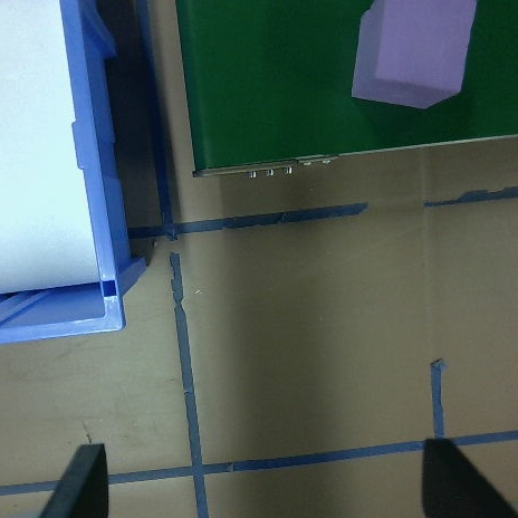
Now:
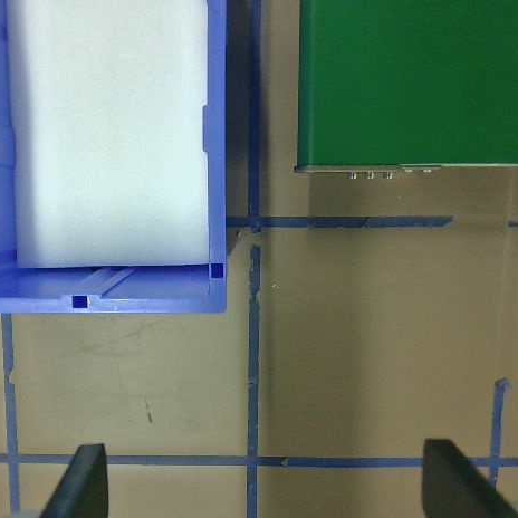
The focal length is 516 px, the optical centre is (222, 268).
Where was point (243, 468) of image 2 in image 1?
[190, 478]
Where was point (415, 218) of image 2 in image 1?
[330, 208]
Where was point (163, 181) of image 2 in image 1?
[66, 199]
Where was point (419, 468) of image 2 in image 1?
[369, 459]
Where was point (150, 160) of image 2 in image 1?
[50, 179]
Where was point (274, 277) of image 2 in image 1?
[196, 283]
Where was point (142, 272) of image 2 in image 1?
[56, 294]
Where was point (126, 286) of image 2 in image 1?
[33, 311]
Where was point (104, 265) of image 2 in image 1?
[19, 290]
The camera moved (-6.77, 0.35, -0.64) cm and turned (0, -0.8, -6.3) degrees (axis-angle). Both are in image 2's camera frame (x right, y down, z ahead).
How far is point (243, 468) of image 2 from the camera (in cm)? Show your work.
Match in image 1: (190, 478)
Lens distortion: small
Without the rotation = (190, 478) rotated by (0, 0.8, 6.3) degrees = (174, 473)
Disparity in x = 174 - 243 = -69 px
Pixels from centre = 174 - 222 = -48 px
Depth = (focal length * move right - pixels from centre * move ahead) / disparity = (516 * (-6.77) - (-48) * (-0.64)) / (-69) = (-3493.32 - 30.72) / (-69) = -3524.04 / (-69) = 51.1 cm
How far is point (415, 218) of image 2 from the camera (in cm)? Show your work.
Match in image 1: (330, 208)
Lens distortion: small
Without the rotation = (330, 208) rotated by (0, 0.8, 6.3) degrees = (343, 220)
Disparity in x = 343 - 415 = -72 px
Pixels from centre = 343 - 222 = 121 px
Depth = (focal length * move right - pixels from centre * move ahead) / disparity = (516 * (-6.77) - 121 * (-0.64)) / (-72) = (-3493.32 - (-77.44)) / (-72) = -3415.88 / (-72) = 47.4 cm
